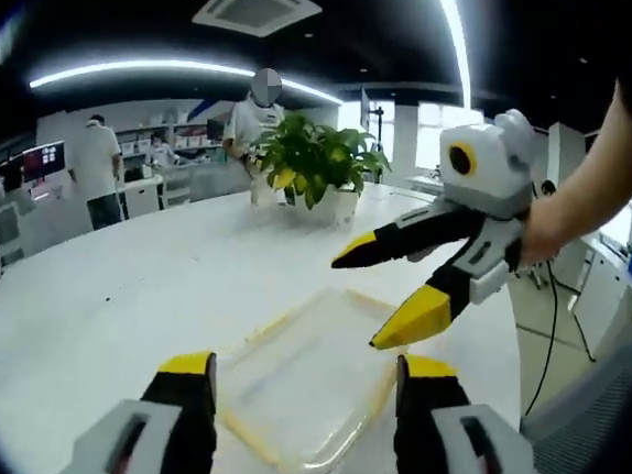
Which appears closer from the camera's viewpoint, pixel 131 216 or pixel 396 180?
pixel 131 216

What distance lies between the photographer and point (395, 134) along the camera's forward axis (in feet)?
16.846

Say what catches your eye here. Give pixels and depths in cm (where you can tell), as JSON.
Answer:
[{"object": "potted plant", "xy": [318, 163], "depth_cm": 59.1}, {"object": "clear plastic food container", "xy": [306, 388]}, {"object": "white table", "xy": [124, 295], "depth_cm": 29.7}]

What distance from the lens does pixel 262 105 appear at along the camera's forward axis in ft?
4.278

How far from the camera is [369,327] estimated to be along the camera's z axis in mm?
289

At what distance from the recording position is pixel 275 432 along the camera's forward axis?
14.6 cm

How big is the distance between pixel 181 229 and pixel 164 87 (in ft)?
16.648

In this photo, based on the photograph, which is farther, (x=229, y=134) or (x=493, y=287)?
(x=229, y=134)

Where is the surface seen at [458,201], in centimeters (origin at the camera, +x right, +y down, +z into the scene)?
(12.7, -3.3, 17.8)

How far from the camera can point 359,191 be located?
2.211ft

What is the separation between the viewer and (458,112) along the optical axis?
404.6 centimetres

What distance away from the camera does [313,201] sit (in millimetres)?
606

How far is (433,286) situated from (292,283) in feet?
0.952

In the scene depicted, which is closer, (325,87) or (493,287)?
(493,287)

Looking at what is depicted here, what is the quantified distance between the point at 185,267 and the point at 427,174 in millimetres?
5266

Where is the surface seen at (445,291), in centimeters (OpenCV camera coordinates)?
(7.4, 3.0, 11.5)

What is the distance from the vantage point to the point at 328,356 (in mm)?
240

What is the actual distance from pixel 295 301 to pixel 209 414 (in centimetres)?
27.5
